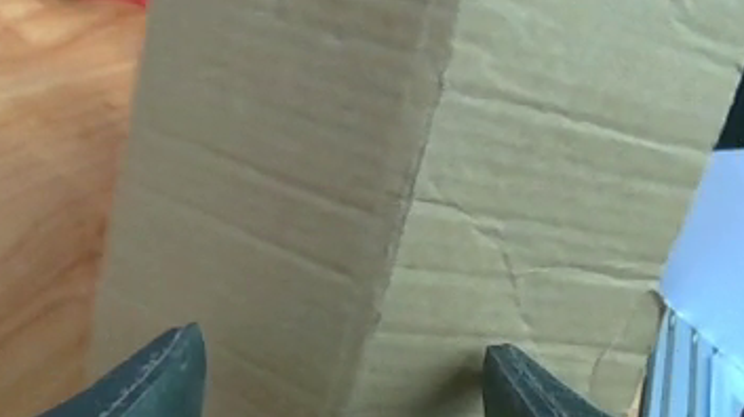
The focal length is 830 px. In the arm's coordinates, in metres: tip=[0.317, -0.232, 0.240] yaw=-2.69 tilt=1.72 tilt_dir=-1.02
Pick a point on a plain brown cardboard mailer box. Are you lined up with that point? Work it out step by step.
Plain brown cardboard mailer box: pixel (431, 104)
Going straight down, the gripper lands at: (339, 349)
Offset right in the picture ≈ -0.012 m, after correcting for the viewing angle (in raw pixels, the point is right of the landing spot)
Offset up in the picture ≈ 0.010 m
Picture right, in the arm's axes = (cos(yaw), sin(yaw)) = (cos(-2.69), sin(-2.69)) = (-0.900, -0.436)
Picture up, in the arm's axes = (-sin(yaw), cos(yaw)) = (0.436, -0.900)
Move = offset right × picture right + offset up × picture up = -0.012 × (-0.900, -0.436) + 0.010 × (0.436, -0.900) = (0.015, -0.004) m
Goal = tip + move = (0.317, -0.232) + (0.015, -0.004) = (0.332, -0.236) m
Distance to move = √(0.015² + (-0.004)²) = 0.016 m
Lined up (within 0.02 m)? 0.016 < 0.02, so yes
